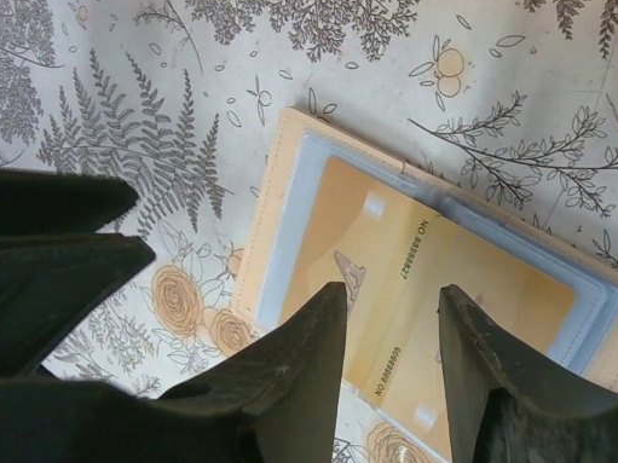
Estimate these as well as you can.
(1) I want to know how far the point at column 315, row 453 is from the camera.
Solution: Looks like 95 millimetres.
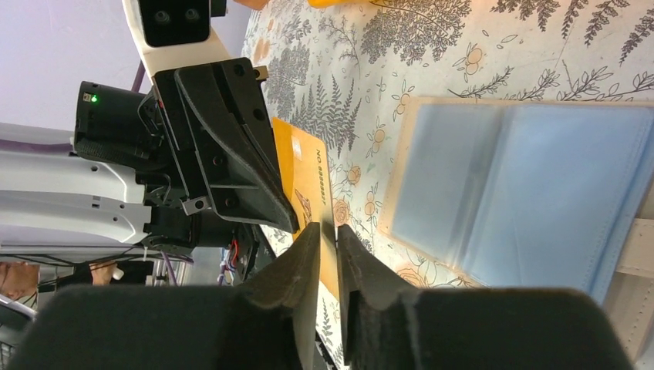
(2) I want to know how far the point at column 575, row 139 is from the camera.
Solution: Looks like 151 millimetres.
